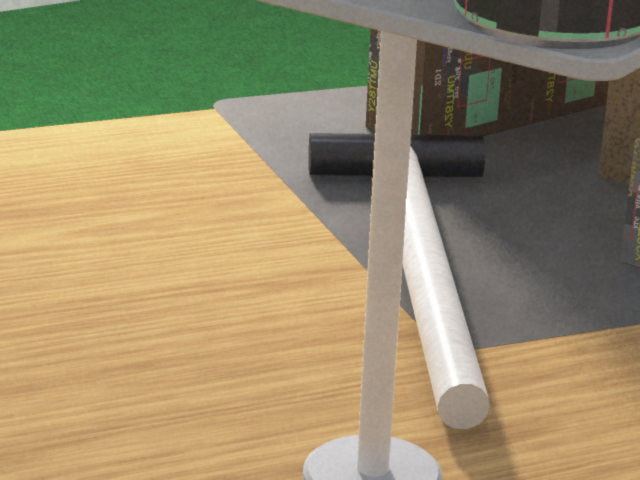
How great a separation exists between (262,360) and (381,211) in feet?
0.615

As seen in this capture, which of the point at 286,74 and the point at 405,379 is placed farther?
the point at 286,74

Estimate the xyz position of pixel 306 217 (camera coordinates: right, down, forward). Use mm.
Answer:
(-8, -14, 1071)

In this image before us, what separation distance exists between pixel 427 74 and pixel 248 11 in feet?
9.143

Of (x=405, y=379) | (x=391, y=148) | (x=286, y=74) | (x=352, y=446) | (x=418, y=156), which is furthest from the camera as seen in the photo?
(x=286, y=74)

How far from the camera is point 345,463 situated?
2.624 ft

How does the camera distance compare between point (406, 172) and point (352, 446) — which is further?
point (352, 446)

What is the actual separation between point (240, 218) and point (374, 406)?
0.310 m

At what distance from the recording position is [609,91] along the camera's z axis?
1.124 m

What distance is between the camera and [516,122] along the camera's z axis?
4.010 ft

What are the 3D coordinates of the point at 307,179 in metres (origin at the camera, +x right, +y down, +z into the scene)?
(-0.008, -0.038, 1.125)

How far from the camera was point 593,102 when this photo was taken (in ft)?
4.151

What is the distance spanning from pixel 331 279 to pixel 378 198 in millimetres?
259

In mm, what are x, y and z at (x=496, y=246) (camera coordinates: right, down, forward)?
(103, 4, 1042)

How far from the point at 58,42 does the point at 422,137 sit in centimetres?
262.0

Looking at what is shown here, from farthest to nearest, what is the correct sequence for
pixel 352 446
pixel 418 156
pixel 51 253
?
pixel 418 156 > pixel 51 253 > pixel 352 446

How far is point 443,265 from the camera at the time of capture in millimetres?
959

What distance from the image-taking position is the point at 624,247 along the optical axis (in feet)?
3.359

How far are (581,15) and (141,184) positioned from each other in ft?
1.741

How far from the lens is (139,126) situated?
47.23 inches

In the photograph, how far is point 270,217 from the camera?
3.506 feet

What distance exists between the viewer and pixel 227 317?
3.101 ft

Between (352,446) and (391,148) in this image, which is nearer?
(391,148)
